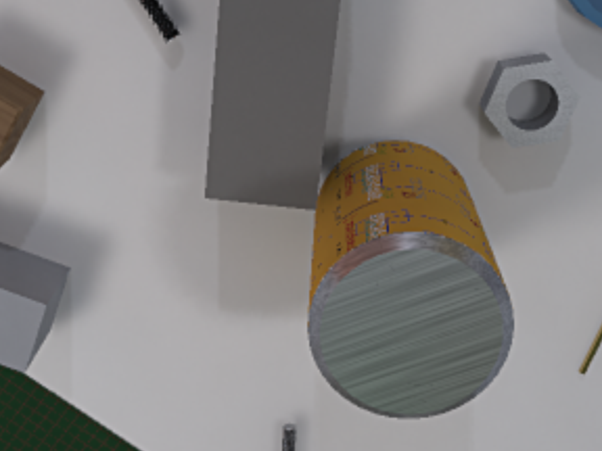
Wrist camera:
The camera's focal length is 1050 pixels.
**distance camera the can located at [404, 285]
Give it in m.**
0.329 meters

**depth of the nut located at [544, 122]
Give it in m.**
0.422 meters

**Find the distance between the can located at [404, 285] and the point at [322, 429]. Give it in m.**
0.175 meters

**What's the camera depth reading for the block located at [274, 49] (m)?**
0.383 meters

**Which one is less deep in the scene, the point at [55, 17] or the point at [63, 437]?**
the point at [55, 17]

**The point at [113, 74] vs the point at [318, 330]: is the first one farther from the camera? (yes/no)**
yes

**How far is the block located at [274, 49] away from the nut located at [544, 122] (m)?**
0.115 meters

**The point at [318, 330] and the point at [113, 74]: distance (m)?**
0.161 meters

